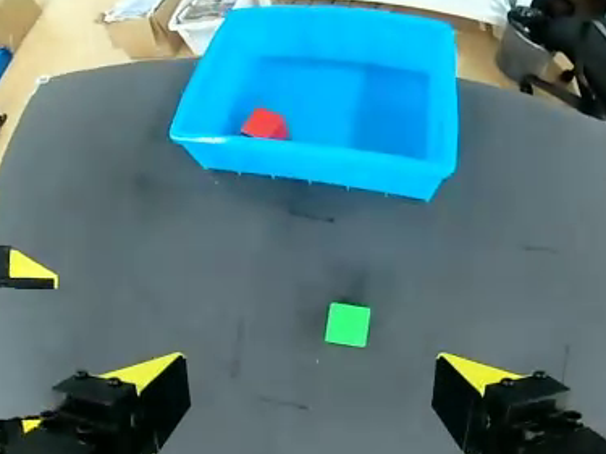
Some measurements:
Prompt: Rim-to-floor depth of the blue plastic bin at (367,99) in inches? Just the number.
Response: 2.7

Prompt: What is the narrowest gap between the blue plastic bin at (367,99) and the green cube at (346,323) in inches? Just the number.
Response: 3.6

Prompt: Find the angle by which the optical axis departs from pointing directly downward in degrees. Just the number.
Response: 18

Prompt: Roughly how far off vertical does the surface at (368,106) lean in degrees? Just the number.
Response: 89

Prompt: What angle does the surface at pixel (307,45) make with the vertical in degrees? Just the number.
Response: 6

